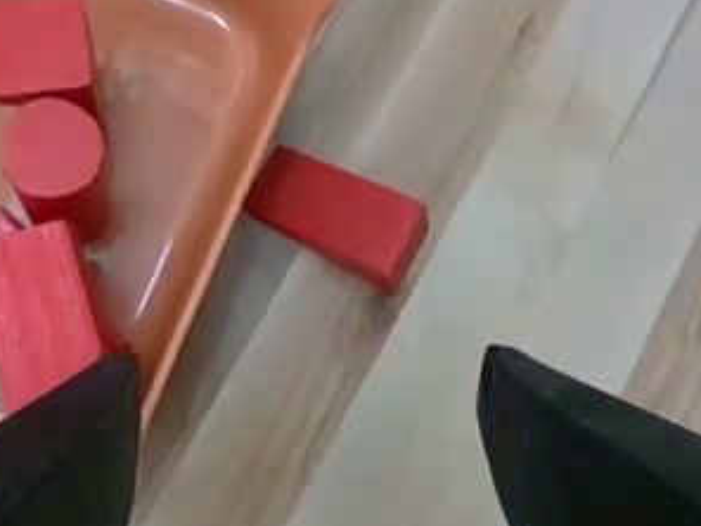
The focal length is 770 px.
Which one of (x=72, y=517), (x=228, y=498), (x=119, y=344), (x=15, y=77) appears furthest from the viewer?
(x=228, y=498)

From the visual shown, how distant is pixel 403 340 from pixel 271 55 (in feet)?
0.374

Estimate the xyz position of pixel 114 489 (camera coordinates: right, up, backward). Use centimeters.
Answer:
(-2.8, -2.7, -8.7)

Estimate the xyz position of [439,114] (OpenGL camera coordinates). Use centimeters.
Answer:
(3.3, 5.7, -30.3)

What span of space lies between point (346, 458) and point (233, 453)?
4.1cm

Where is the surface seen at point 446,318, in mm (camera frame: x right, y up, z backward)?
(34, -21, -292)

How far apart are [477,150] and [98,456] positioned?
9.62 inches

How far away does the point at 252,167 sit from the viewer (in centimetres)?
23.0

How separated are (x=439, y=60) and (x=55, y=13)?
15.1 cm

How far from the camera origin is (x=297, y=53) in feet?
0.771

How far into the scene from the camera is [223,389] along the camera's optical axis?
27.1cm

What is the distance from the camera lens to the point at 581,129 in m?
0.315

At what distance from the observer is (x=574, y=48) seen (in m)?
0.319

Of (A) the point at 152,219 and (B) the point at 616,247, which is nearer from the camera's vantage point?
(A) the point at 152,219

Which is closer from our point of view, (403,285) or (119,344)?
(119,344)

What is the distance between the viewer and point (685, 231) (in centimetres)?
31.8

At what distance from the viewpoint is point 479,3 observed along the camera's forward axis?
0.313 m

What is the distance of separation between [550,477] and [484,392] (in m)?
0.020

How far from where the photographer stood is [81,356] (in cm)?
20.1

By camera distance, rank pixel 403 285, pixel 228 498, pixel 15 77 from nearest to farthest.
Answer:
pixel 15 77, pixel 228 498, pixel 403 285

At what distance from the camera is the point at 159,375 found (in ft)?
0.715

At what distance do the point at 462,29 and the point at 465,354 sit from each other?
126 mm

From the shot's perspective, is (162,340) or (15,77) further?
(162,340)
